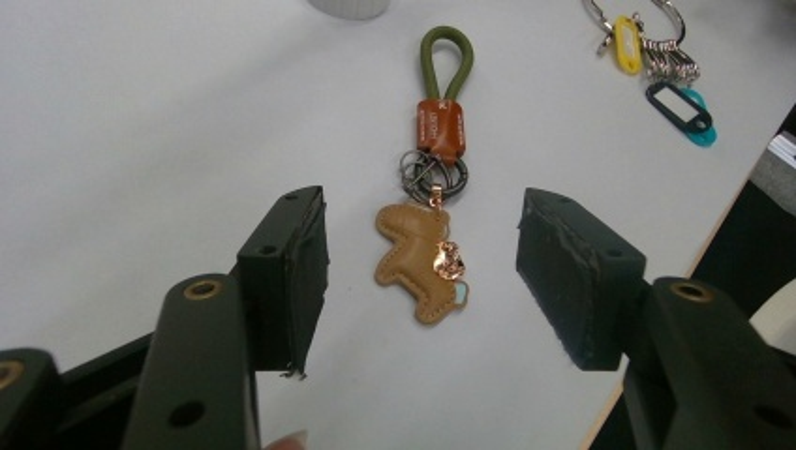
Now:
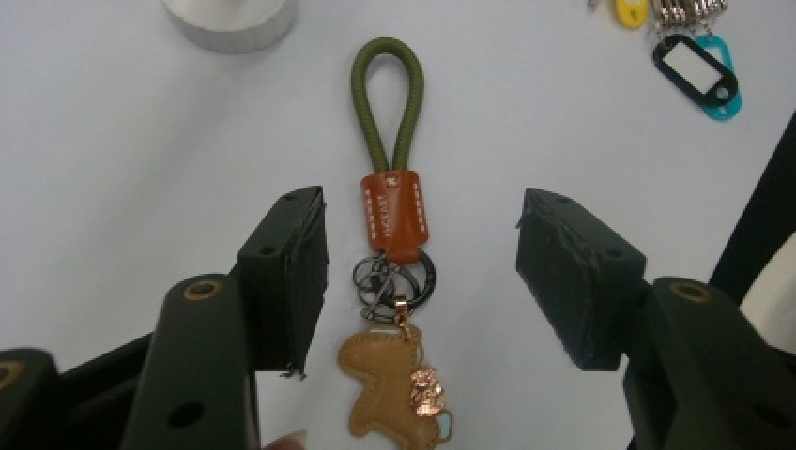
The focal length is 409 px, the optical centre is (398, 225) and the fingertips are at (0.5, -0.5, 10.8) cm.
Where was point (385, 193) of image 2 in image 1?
[436, 112]
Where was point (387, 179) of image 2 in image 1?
[439, 103]
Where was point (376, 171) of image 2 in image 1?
[430, 99]
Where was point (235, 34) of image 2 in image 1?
[345, 0]
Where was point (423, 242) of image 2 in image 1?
[460, 155]
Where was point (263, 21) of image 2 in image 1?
out of view
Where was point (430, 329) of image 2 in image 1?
[457, 221]
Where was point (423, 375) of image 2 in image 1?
[448, 247]
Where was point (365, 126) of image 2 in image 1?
[426, 74]
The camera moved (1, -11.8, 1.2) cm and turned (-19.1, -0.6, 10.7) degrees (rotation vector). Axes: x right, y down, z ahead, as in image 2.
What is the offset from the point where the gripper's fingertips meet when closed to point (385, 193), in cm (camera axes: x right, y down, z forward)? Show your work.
Match in image 1: (436, 112)
Lens distortion: small
With the camera's turn undone = (436, 112) rotated by (19.1, 0.6, -10.7) degrees = (408, -63)
Disparity in y = -63 - 193 = -256 px
Pixels from centre = -63 - 225 = -288 px
Depth = (focal length × move down - pixels from centre × move ahead) / disparity = (409 × (-11.8) - (-288) × 1.2) / (-256) = (-4826.2 - (-345.6)) / (-256) = -4480.6 / (-256) = 17.5 cm
Right of the camera = (x - centre x) × depth / focal length = (385 - 398) × 17.5 / 409 = -0.6 cm
Down from the camera = (y - centre y) × depth / focal length = (193 - 225) × 17.5 / 409 = -1.4 cm
From the fingertips = (right, down, depth) - fingertips = (-0.6, -1.4, 17.5) - (0.5, -0.5, 10.8) = (-1.1, -0.9, 6.7) cm
Would closing now pinch that exact spot? no
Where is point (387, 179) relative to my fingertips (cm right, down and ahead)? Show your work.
Match in image 1: (439, 103)
Lens distortion: small
With the camera's turn undone = (439, 103) rotated by (19.1, 0.6, -10.7) degrees = (409, -76)
Disparity in y = -76 - 179 = -255 px
Pixels from centre = -76 - 225 = -301 px
Depth = (focal length × move down - pixels from centre × move ahead) / disparity = (409 × (-11.8) - (-301) × 1.2) / (-255) = (-4826.2 - (-361.2)) / (-255) = -4465 / (-255) = 17.5 cm
Right of the camera = (x - centre x) × depth / focal length = (387 - 398) × 17.5 / 409 = -0.5 cm
Down from the camera = (y - centre y) × depth / focal length = (179 - 225) × 17.5 / 409 = -2.0 cm
From the fingertips = (right, down, depth) - fingertips = (-0.5, -2.0, 17.5) - (0.5, -0.5, 10.8) = (-1.0, -1.5, 6.7) cm
Would closing now pinch that exact spot? no
